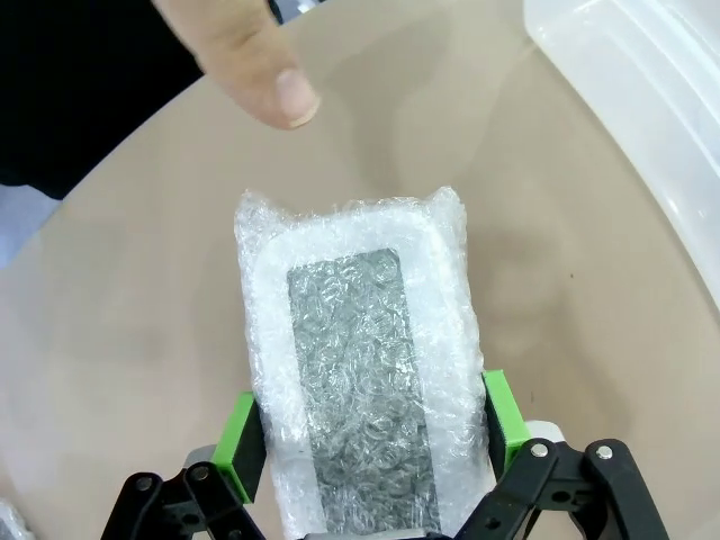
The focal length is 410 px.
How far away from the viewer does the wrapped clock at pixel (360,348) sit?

approximately 12.8 cm

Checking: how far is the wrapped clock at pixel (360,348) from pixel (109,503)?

approximately 21.4 cm

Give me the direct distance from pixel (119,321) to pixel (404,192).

approximately 17.8 cm

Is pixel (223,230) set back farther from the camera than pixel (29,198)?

nope

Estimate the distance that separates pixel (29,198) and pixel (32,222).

approximately 13.3 cm

